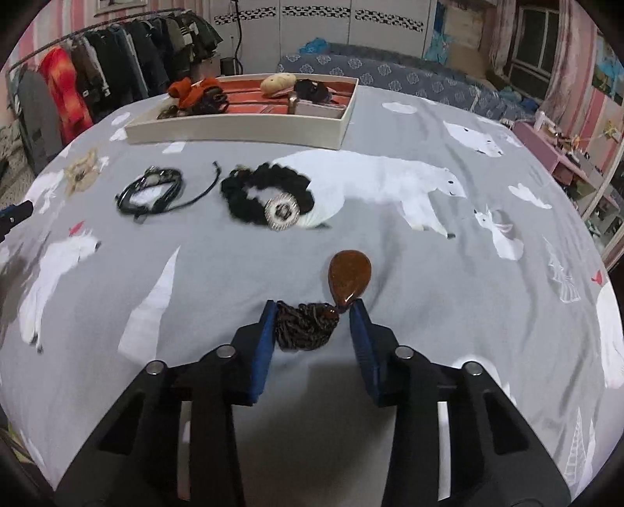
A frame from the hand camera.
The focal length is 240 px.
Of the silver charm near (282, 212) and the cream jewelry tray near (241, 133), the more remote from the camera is the cream jewelry tray.
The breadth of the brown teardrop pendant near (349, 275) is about two centimetres.
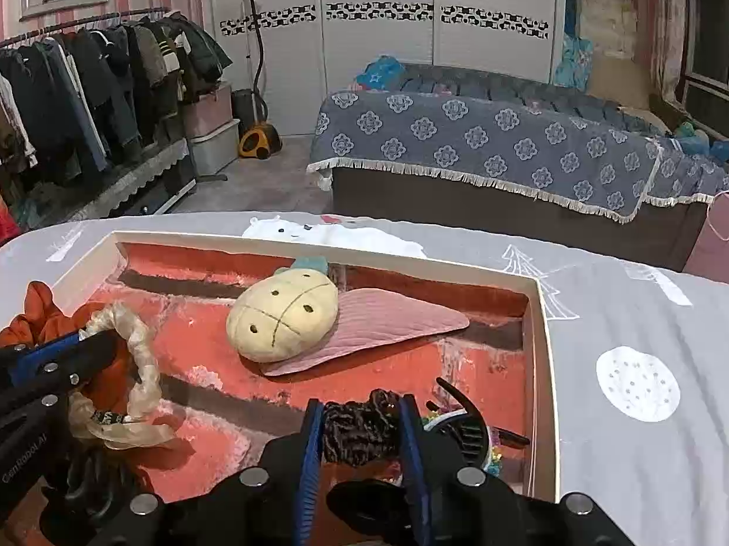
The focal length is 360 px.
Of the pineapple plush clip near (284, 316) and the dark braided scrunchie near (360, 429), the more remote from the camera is the pineapple plush clip.
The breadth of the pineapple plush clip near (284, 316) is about six centimetres.
